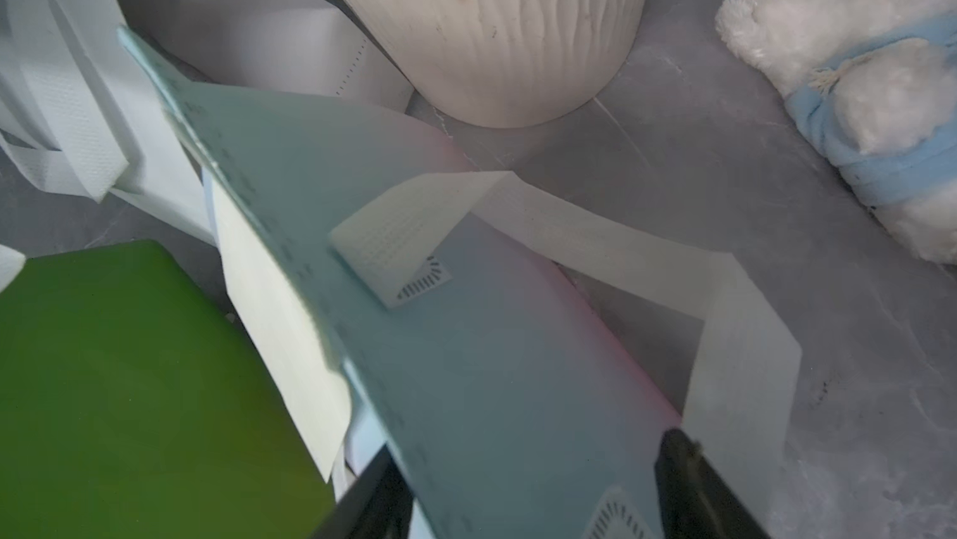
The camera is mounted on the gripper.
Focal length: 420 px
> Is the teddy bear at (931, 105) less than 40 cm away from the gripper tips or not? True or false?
true
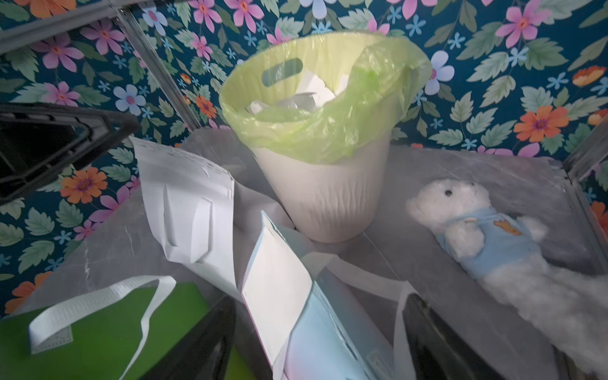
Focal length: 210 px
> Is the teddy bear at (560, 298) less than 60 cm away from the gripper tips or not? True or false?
true
